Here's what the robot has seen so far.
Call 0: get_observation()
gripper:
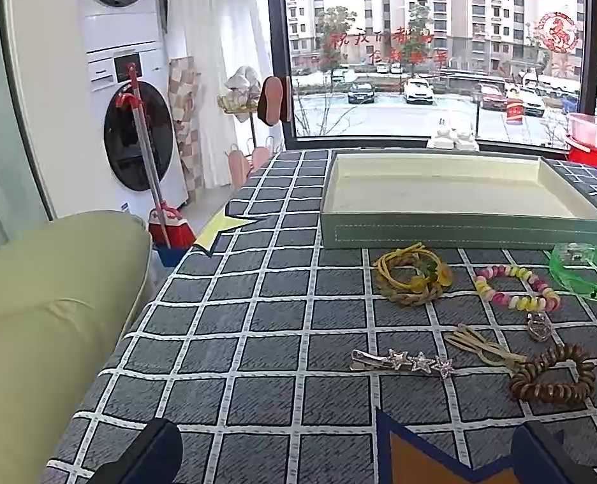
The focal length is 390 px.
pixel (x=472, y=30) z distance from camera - 1.8 meters
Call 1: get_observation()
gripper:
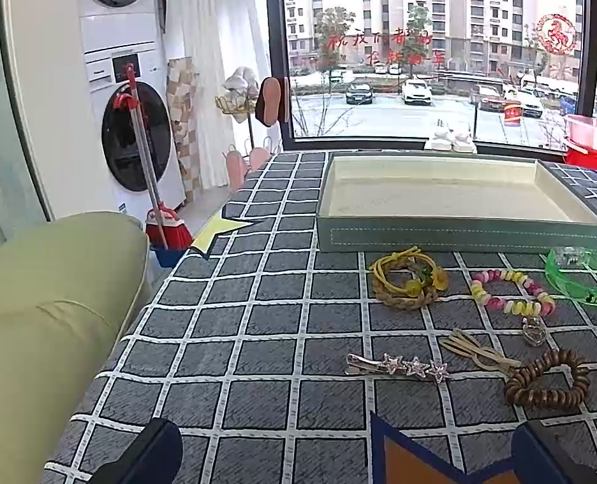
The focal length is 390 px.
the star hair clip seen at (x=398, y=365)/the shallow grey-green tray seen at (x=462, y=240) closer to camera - the star hair clip
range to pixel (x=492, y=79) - 1.9 meters
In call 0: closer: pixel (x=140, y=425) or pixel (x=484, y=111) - pixel (x=140, y=425)
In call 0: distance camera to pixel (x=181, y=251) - 1.4 meters
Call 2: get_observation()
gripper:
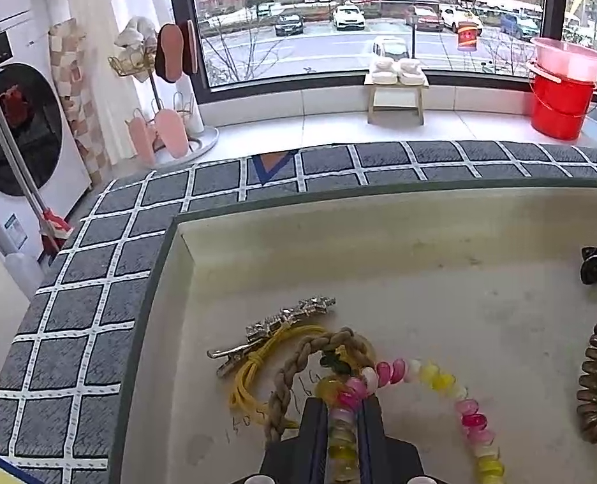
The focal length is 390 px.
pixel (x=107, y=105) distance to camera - 1.6 meters
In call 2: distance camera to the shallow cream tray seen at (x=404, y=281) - 0.2 meters
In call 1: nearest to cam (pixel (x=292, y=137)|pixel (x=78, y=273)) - pixel (x=78, y=273)
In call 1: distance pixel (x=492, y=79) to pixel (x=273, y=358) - 2.2 meters
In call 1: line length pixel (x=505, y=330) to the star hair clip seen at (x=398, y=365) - 0.1 meters
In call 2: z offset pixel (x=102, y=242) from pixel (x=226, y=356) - 0.1 meters
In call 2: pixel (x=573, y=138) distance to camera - 1.5 meters
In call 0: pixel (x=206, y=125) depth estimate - 2.0 meters
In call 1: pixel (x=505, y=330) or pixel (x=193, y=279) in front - pixel (x=505, y=330)
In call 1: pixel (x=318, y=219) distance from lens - 0.3 meters
